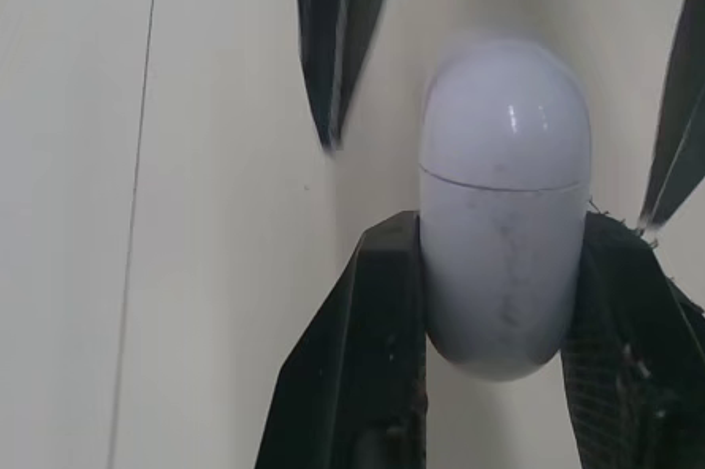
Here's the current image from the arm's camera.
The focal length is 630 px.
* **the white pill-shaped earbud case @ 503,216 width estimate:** 2.0 centimeters
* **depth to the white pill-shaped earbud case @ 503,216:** 7.0 centimeters
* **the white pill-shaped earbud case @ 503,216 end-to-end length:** 4.2 centimeters
